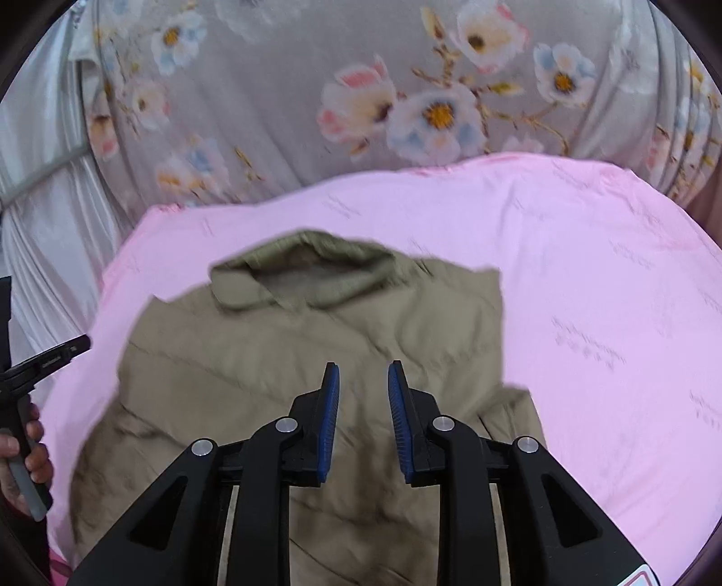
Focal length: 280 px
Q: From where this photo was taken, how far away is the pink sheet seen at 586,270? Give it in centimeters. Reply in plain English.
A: From the lens, the pink sheet seen at 586,270 is about 28.9 centimeters away.
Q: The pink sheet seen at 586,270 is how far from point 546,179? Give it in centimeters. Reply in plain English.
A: A straight line from point 546,179 to the pink sheet seen at 586,270 would be 30.0 centimeters long.
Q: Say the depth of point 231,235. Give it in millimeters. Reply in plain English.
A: The distance between the lens and point 231,235 is 569 millimeters.
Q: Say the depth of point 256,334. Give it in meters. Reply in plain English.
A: The estimated depth of point 256,334 from the camera is 0.293 meters.
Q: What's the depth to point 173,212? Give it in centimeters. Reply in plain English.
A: The distance from the camera to point 173,212 is 67.6 centimeters.
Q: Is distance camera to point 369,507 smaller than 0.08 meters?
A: No.
